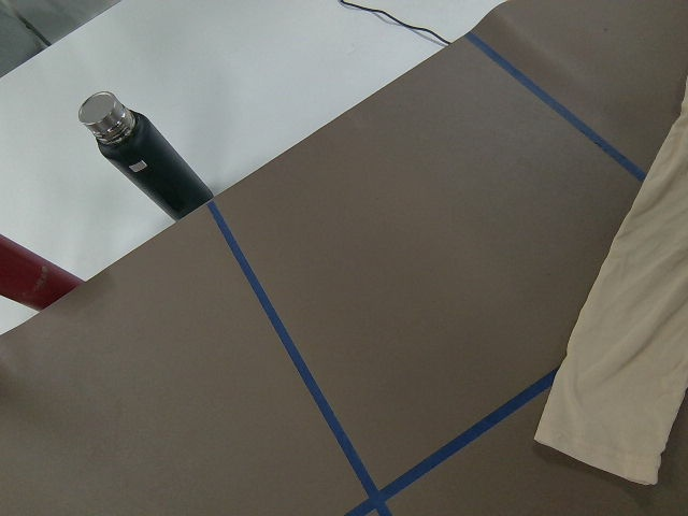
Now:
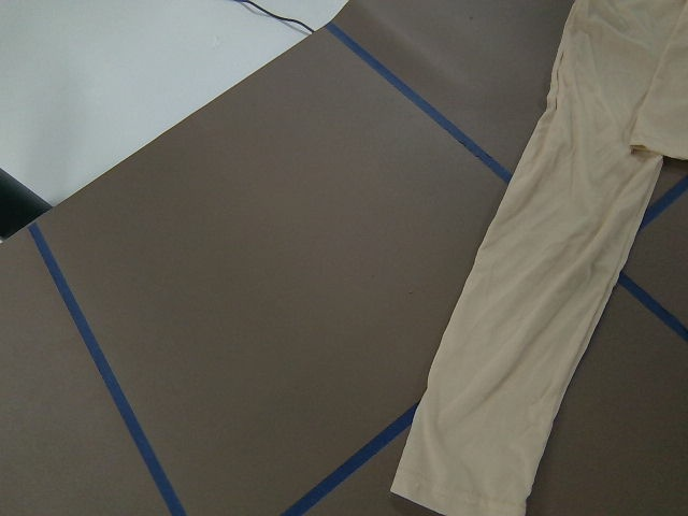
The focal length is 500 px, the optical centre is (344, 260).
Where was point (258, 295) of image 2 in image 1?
[409, 268]
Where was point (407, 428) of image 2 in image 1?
[547, 389]
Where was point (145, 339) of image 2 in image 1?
[311, 300]
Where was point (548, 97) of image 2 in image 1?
[683, 104]
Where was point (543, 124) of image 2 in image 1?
[677, 128]
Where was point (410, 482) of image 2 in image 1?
[552, 432]
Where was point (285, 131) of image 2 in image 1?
[430, 129]
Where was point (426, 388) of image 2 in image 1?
[565, 355]
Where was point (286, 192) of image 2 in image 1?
[432, 182]
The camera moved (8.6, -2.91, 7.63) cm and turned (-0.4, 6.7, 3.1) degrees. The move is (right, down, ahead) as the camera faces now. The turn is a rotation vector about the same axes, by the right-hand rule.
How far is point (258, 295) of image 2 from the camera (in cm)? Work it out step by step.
Match in image 1: (409, 268)
Lens distortion: small
With the camera's turn undone = (409, 268) rotated by (0.4, -6.7, -3.1) degrees = (350, 263)
Parallax in x = 350 - 258 = 92 px
Pixels from centre = 350 - 344 = 6 px
Depth = (focal length * move right - pixels from centre * move ahead) / parallax = (500 * 8.6 - 6 * 7.63) / 92 = (4300 - 45.78) / 92 = 4254.22 / 92 = 46.2 cm
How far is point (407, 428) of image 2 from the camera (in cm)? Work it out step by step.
Match in image 1: (547, 389)
Lens distortion: small
With the camera's turn undone = (547, 389) rotated by (0.4, -6.7, -3.1) degrees = (488, 371)
Parallax in x = 488 - 407 = 81 px
Pixels from centre = 488 - 344 = 144 px
Depth = (focal length * move right - pixels from centre * move ahead) / parallax = (500 * 8.6 - 144 * 7.63) / 81 = (4300 - 1098.72) / 81 = 3201.28 / 81 = 39.5 cm
